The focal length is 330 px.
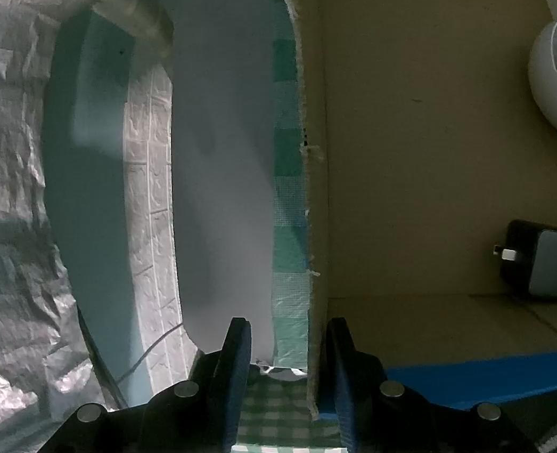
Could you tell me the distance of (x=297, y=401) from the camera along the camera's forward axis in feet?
2.42

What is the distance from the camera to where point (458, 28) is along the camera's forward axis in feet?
0.52

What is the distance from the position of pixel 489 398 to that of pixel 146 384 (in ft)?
2.11

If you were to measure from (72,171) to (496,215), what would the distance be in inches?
18.58

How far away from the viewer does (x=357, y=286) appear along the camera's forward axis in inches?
7.51

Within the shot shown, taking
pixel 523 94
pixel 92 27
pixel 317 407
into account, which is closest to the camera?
pixel 317 407

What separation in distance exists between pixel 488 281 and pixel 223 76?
0.21 meters

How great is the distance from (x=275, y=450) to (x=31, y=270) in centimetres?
62.0

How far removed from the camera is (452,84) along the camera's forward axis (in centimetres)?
16.6

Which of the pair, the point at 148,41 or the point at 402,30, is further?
the point at 148,41

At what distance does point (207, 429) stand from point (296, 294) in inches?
5.49

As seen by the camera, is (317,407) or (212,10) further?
(212,10)

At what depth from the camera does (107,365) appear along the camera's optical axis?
18.04 inches

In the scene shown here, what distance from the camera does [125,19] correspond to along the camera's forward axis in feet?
0.90

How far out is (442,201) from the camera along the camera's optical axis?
17.7 centimetres

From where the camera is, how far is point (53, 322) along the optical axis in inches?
9.40

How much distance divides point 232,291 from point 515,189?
0.20 m

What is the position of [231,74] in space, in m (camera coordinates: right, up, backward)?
(-0.030, 0.096, -0.190)

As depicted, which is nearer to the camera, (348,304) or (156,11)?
(348,304)

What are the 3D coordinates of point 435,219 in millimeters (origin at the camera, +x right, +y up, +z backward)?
(93, 5, -179)

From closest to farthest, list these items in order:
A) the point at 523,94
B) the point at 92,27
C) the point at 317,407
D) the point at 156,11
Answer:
the point at 317,407
the point at 523,94
the point at 156,11
the point at 92,27

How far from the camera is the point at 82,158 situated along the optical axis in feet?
1.31

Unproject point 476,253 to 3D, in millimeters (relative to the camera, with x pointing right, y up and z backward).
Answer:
(123, -16, -176)
